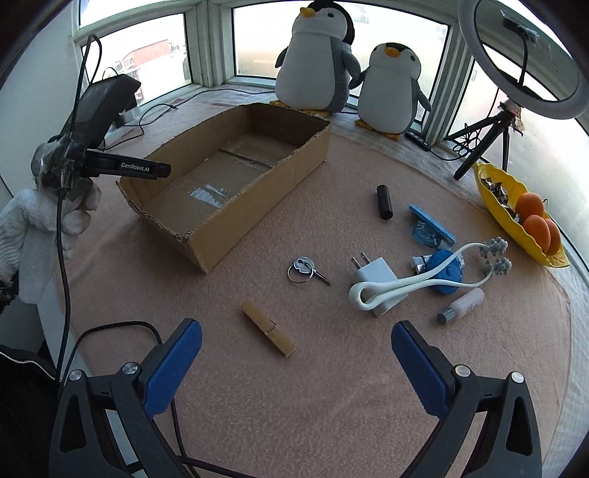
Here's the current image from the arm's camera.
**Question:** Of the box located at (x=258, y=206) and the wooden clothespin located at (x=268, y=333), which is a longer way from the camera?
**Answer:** The box.

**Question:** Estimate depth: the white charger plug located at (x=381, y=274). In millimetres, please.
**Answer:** ~202 millimetres.

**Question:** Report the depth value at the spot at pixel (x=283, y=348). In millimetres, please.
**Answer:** ~177 millimetres.

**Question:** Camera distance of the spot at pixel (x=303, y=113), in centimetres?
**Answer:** ~29.6 centimetres.

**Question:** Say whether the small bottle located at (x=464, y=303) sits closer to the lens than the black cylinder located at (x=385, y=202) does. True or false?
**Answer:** True.

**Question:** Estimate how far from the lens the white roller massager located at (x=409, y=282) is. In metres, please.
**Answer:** ~0.187 metres.

